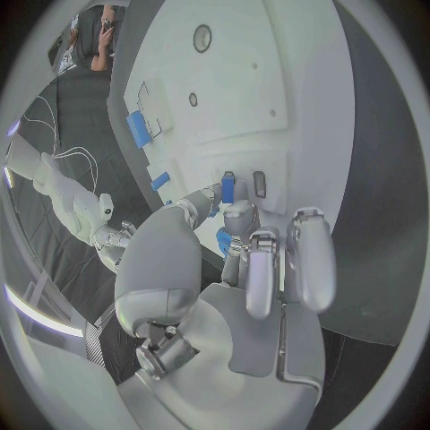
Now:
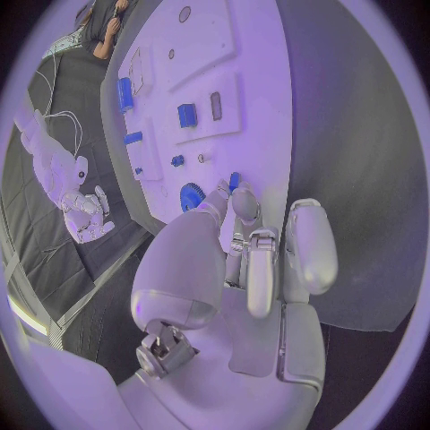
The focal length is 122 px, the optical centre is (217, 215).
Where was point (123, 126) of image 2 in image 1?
[141, 152]
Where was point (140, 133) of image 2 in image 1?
[166, 175]
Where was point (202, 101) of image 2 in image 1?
[243, 175]
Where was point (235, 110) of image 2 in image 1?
[281, 196]
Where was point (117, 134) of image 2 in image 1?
[136, 157]
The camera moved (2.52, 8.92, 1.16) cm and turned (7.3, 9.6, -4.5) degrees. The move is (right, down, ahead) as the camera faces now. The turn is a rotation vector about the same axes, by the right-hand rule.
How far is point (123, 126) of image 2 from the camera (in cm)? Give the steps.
Match in image 1: (141, 152)
Lens distortion: too large to triangulate
Depth ~ 27.9 cm
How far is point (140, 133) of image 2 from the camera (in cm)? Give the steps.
Match in image 1: (166, 175)
Lens distortion: too large to triangulate
Depth ~ 19.9 cm
